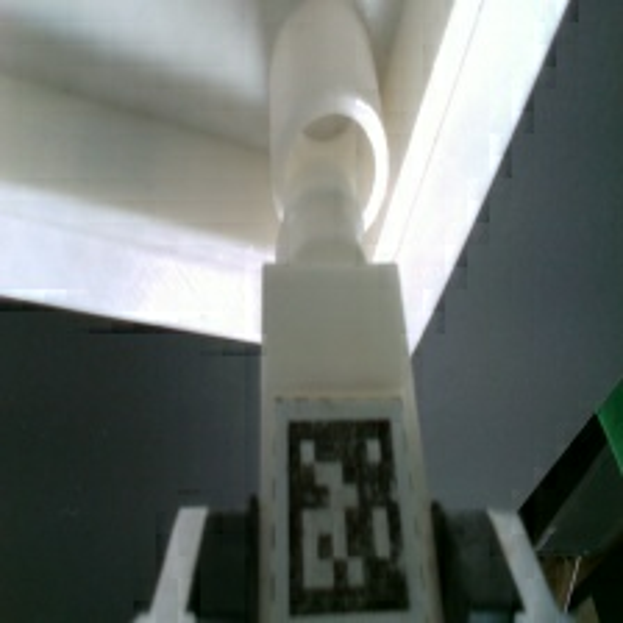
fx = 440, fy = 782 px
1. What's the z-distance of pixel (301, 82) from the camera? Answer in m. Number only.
0.115
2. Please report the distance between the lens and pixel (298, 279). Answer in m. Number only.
0.084
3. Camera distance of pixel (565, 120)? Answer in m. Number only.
0.160
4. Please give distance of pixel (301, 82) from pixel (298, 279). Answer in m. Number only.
0.044
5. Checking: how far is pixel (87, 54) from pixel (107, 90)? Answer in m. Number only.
0.008
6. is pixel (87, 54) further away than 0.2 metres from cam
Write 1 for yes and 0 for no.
0
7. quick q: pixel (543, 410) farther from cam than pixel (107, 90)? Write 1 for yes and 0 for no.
1
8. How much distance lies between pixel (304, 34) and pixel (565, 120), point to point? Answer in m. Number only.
0.101
